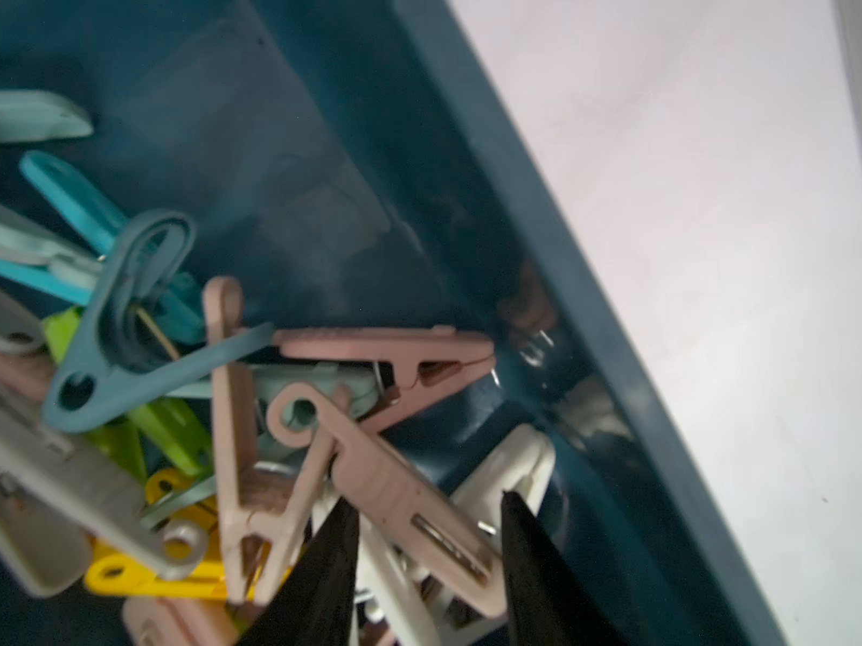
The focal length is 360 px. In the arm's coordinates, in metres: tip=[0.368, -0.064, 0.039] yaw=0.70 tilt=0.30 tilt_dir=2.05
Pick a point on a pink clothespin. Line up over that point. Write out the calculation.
Pink clothespin: at (404, 491)
Going straight down, the gripper lands at: (431, 516)
Offset right in the picture ≈ -0.007 m
Offset up in the picture ≈ 0.010 m
Picture right, in the arm's axes = (cos(yaw), sin(yaw)) = (cos(0.70), sin(0.70)) = (0.765, 0.644)
Picture up, in the arm's axes = (-sin(yaw), cos(yaw)) = (-0.644, 0.765)
Move = offset right × picture right + offset up × picture up = -0.007 × (0.765, 0.644) + 0.010 × (-0.644, 0.765) = (-0.012, 0.003) m
Target = tip + move = (0.368, -0.064) + (-0.012, 0.003) = (0.356, -0.061) m
Distance to move = √((-0.012)² + 0.003²) = 0.012 m
Lined up before moving (within 0.02 m)? 0.012 < 0.02, so yes
